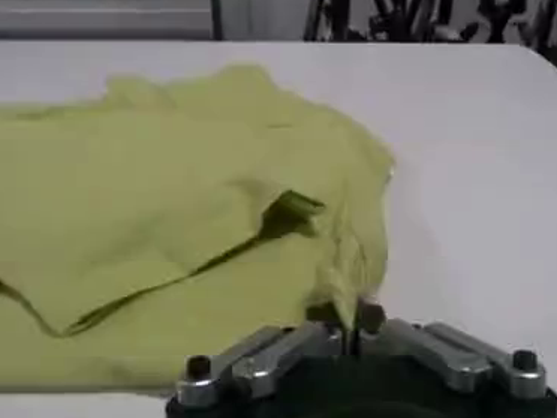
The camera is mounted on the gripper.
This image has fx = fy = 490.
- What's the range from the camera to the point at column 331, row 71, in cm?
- 55.1 cm.
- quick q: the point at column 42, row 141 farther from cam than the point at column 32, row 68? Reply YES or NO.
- NO.
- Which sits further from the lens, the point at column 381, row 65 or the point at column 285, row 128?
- The point at column 381, row 65.
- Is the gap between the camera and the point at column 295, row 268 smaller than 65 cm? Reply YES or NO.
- YES.
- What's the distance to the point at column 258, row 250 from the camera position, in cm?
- 29.2 cm.
